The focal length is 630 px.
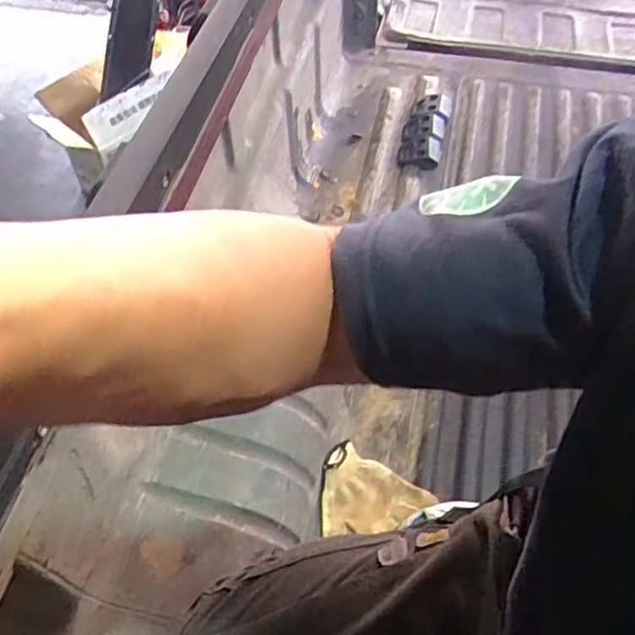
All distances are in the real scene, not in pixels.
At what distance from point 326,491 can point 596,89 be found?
1.325 metres

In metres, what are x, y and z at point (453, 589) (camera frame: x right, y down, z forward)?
(0.130, 0.262, 0.608)

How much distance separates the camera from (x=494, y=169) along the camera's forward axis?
157.1cm

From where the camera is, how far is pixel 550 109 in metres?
1.638

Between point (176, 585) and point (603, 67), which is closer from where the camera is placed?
point (176, 585)

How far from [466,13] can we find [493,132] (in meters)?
0.519

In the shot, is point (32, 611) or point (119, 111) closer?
point (32, 611)

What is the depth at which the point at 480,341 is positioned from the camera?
277 mm

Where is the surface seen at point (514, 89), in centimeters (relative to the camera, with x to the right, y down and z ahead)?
(52.3, -60.5, 167.7)

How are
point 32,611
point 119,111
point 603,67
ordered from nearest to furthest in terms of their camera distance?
1. point 32,611
2. point 603,67
3. point 119,111

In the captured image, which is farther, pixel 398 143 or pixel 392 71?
pixel 392 71

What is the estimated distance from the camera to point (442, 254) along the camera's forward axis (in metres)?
0.285

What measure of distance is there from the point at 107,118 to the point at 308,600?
7.143 ft

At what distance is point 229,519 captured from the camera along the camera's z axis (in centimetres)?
80.4

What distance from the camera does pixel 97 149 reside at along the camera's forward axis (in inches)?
92.22

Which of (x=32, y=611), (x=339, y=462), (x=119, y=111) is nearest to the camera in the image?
(x=32, y=611)

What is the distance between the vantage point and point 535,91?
5.539 feet

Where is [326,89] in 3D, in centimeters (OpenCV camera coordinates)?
(2.3, -59.2, 164.1)

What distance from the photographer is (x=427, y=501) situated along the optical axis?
1019 millimetres

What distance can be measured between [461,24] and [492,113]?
0.429 metres

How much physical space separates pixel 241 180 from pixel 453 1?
1.166m

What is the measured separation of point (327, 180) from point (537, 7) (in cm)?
97.1

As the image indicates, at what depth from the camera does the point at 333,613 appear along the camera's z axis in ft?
1.957
